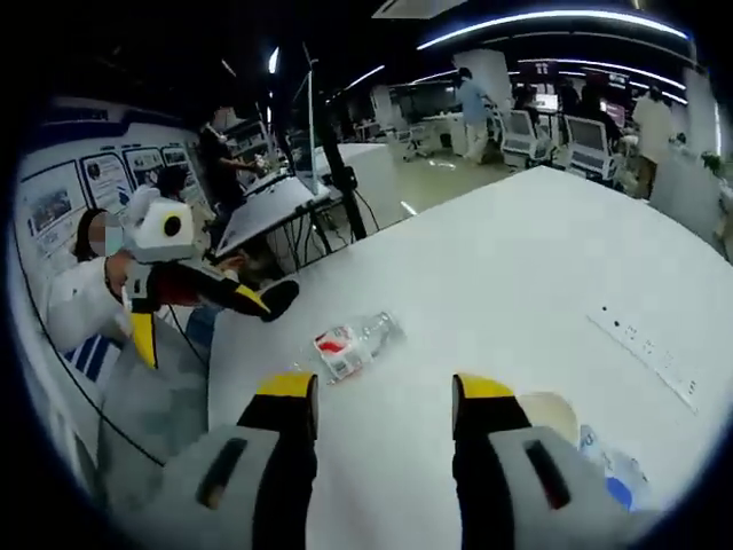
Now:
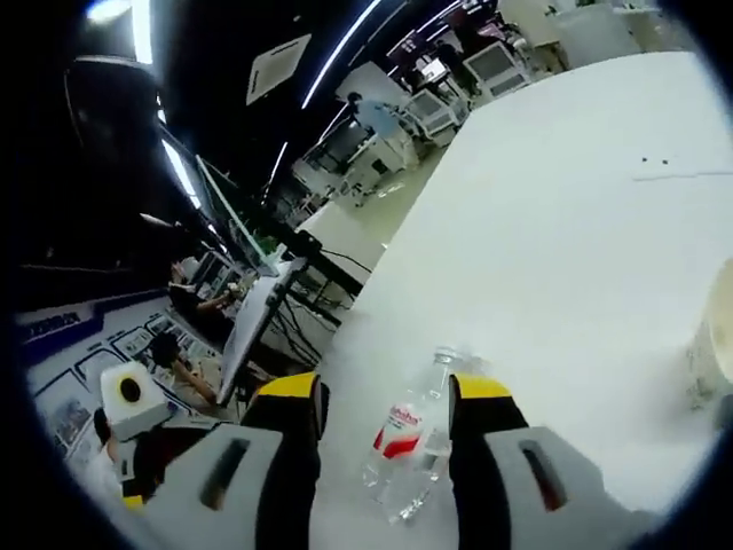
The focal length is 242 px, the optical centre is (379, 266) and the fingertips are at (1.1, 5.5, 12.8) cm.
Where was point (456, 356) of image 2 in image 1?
[391, 319]
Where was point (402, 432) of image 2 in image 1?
[337, 339]
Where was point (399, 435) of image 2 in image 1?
[334, 340]
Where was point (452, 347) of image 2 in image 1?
[393, 313]
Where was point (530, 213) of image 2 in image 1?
[508, 275]
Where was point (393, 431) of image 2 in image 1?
[332, 336]
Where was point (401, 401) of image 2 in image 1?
[346, 324]
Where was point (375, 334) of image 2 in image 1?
[353, 275]
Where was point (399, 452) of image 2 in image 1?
[328, 348]
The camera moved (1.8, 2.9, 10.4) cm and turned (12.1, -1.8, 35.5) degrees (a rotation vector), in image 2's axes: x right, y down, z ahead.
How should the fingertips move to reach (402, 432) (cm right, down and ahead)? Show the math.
Same point in image 1: (337, 339)
Lens distortion: too large to triangulate
Estimated depth ≈ 14.5 cm
Right of the camera ≈ 1.7 cm
Down from the camera ≈ 12.1 cm
From the fingertips = (right, down, depth) - fingertips = (1.7, 12.1, 14.5) - (1.1, 5.5, 12.8) = (0.6, 6.6, 1.7) cm
Between the fingers? no
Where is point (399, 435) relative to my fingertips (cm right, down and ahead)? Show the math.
Same point in image 1: (334, 340)
Lens distortion: too large to triangulate
Estimated depth ≈ 14.4 cm
Right of the camera ≈ 1.4 cm
Down from the camera ≈ 12.3 cm
From the fingertips = (right, down, depth) - fingertips = (1.4, 12.3, 14.4) - (1.1, 5.5, 12.8) = (0.3, 6.8, 1.6) cm
Between the fingers? no
